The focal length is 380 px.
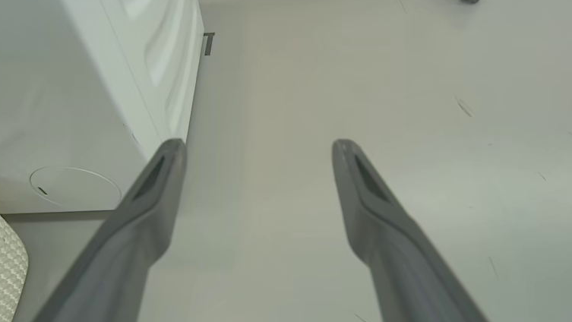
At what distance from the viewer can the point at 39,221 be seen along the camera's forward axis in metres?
0.51

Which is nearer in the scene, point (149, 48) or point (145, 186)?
point (145, 186)

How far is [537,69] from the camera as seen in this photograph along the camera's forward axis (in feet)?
2.30

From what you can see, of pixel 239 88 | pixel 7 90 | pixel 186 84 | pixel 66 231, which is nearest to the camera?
pixel 7 90

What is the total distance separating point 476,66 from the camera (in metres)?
0.71

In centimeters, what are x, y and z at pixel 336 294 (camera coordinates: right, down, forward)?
(5.7, 15.4, 46.8)

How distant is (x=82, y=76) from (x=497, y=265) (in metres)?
0.51

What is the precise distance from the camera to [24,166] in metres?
0.40

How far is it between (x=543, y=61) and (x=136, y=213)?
835mm

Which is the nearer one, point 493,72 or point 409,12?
point 493,72

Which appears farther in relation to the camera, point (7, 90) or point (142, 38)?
point (142, 38)

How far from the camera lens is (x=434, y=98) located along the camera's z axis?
661mm

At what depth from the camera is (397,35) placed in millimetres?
766

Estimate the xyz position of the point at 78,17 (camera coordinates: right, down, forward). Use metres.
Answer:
(-0.162, -0.111, 0.262)

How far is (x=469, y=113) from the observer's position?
64.0 centimetres

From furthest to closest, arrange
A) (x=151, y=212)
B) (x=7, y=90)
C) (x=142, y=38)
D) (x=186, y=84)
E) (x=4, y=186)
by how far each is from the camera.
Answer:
1. (x=186, y=84)
2. (x=4, y=186)
3. (x=142, y=38)
4. (x=7, y=90)
5. (x=151, y=212)

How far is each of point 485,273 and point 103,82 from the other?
477mm

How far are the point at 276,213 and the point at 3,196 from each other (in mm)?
361

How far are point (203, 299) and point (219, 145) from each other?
235mm

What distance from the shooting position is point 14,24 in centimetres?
25.3

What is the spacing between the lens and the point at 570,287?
0.47 meters

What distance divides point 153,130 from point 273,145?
219 millimetres

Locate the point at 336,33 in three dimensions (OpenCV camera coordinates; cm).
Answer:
(10.4, -27.0, 77.1)
